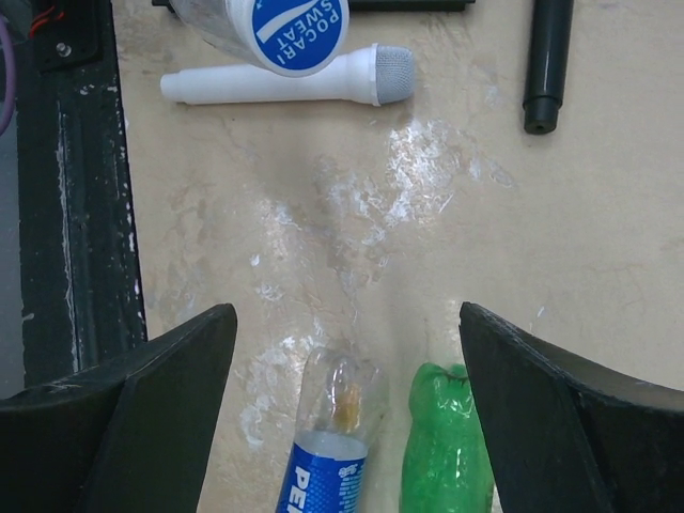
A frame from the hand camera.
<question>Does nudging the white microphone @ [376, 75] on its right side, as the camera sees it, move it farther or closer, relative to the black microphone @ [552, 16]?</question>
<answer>farther</answer>
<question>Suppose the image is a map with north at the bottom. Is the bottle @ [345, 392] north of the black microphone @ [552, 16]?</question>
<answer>yes</answer>
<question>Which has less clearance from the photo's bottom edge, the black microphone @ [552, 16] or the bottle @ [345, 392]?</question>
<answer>the bottle</answer>
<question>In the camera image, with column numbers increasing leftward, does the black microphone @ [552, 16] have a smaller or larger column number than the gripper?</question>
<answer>smaller</answer>
